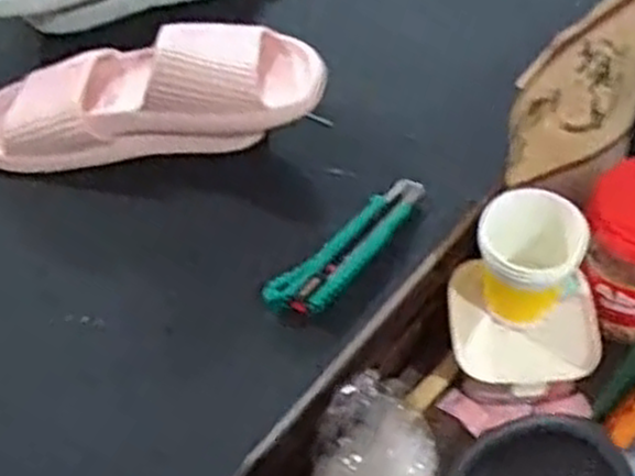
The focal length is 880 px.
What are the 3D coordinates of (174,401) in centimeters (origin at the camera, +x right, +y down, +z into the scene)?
(-14.1, 16.5, 88.0)

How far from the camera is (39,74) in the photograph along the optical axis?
0.795 meters

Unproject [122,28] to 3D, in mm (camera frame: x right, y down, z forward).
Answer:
(-184, -200, 872)

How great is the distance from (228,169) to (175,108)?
14.9 cm

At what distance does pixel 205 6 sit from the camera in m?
0.888

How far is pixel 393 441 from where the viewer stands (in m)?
0.629

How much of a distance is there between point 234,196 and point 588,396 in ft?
1.245

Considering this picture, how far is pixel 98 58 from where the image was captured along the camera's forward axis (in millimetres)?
771

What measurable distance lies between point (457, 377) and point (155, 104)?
324 millimetres

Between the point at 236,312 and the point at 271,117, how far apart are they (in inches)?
10.06

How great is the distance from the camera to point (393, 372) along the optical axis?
71.7cm

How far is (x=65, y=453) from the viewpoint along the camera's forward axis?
2.653ft

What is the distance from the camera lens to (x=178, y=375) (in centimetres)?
87.5

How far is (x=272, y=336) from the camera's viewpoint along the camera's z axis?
91.3cm

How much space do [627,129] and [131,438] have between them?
0.540 meters

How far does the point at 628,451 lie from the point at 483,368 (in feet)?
0.410

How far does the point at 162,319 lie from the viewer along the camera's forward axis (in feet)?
2.789

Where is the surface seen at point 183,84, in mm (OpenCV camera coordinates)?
(-101, -116, 688)
